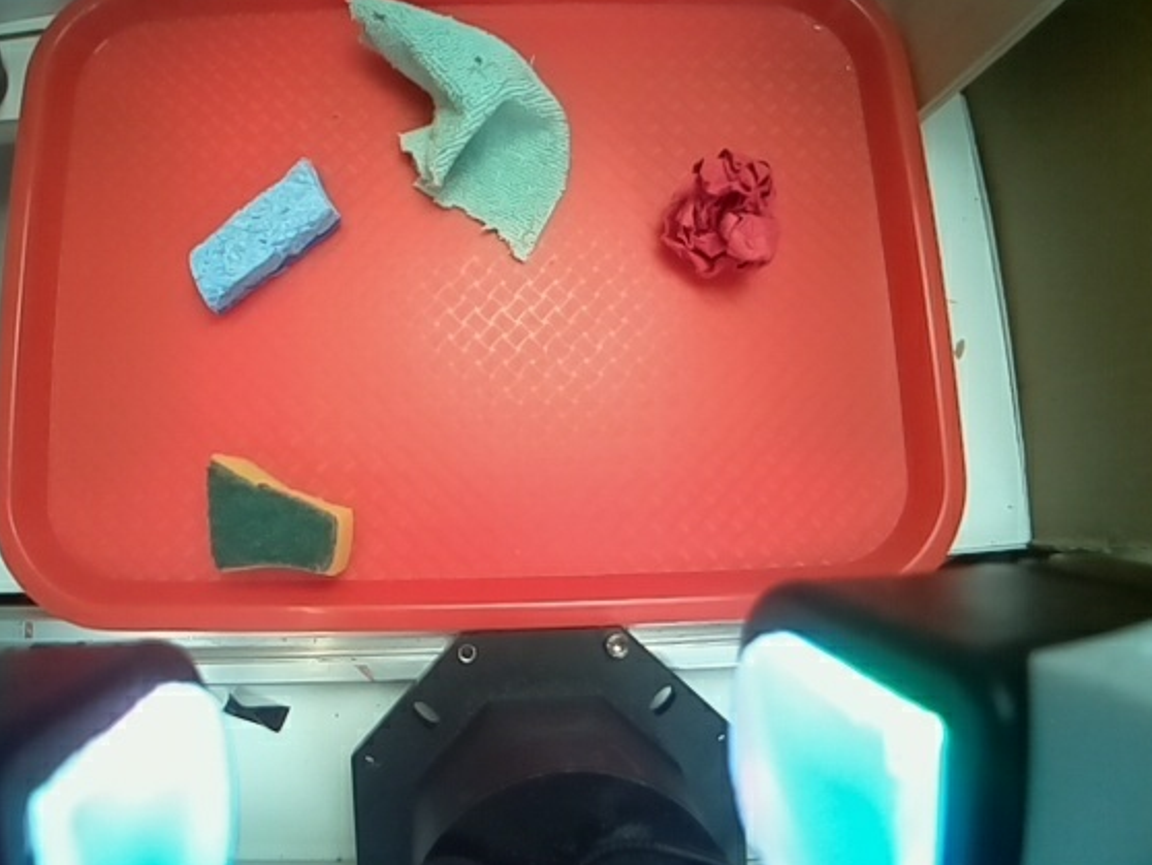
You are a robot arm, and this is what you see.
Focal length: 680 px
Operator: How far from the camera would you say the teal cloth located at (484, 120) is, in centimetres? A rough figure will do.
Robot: 28 cm.
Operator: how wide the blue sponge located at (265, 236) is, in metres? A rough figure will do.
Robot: 0.03 m.
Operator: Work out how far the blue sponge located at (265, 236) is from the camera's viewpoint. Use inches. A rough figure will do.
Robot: 11 in.
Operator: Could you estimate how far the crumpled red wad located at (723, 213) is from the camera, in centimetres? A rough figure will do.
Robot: 27 cm.
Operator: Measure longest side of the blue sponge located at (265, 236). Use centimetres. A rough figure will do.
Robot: 7 cm.
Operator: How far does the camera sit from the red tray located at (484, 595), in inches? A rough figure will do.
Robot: 11 in.
